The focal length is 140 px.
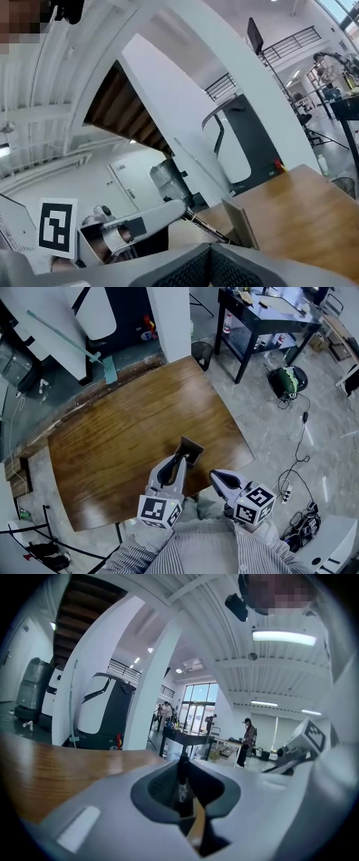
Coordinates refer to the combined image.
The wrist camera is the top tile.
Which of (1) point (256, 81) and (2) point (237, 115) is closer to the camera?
(1) point (256, 81)

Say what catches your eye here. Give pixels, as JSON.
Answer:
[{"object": "pen", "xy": [205, 228]}]

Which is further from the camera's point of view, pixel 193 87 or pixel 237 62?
pixel 193 87

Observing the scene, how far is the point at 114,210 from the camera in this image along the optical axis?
303.9 centimetres

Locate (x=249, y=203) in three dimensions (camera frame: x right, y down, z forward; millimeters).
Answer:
(256, 217, 424)

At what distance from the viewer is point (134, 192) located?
3.667 m

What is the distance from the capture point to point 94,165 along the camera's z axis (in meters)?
3.384

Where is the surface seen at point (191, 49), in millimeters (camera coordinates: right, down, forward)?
(327, -3754, 5134)

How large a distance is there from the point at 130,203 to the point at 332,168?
158.70 inches

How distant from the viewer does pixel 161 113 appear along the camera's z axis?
146.0cm

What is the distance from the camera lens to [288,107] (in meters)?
0.680

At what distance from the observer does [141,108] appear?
8.400 feet

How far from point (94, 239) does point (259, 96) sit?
38.12 inches

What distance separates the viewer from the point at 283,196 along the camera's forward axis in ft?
1.046

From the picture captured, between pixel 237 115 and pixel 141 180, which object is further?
pixel 141 180

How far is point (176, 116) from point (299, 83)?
760.0 cm

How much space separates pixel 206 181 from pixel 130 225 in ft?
4.128

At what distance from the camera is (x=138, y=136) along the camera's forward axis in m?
3.065
